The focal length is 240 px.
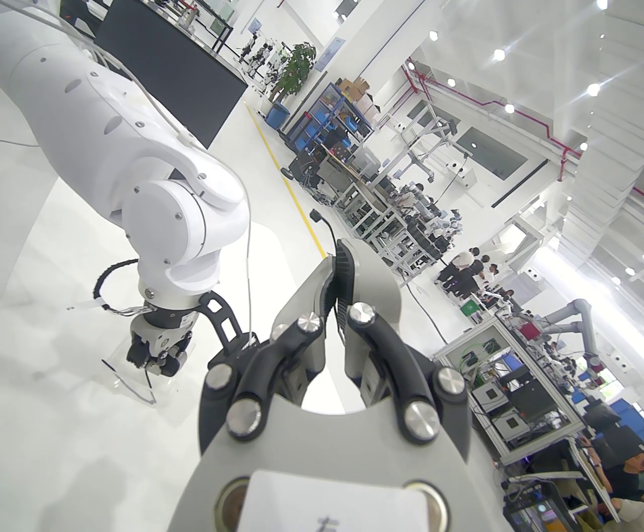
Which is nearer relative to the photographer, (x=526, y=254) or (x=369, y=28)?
(x=369, y=28)

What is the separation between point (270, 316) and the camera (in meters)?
0.616

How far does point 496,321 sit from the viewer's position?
8.269 ft

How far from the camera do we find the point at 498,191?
5647 mm

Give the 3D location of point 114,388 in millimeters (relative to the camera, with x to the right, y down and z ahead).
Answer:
(-286, 186, 298)

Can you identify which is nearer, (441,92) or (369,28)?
(369,28)

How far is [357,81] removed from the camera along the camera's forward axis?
4728 mm

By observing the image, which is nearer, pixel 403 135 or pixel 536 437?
pixel 536 437

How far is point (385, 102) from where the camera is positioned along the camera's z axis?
654.3cm

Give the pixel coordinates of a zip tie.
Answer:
(316, 216)

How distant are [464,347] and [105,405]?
10.787 ft

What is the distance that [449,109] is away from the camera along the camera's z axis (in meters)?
6.056

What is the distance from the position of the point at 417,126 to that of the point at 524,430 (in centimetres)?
611.1

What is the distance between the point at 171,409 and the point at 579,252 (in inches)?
301.84

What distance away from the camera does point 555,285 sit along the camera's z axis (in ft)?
16.952

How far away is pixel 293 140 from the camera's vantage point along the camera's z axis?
5181mm

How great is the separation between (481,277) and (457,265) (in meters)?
0.604

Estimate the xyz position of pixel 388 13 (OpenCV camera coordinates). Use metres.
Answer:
(1.157, -4.321, 4.075)
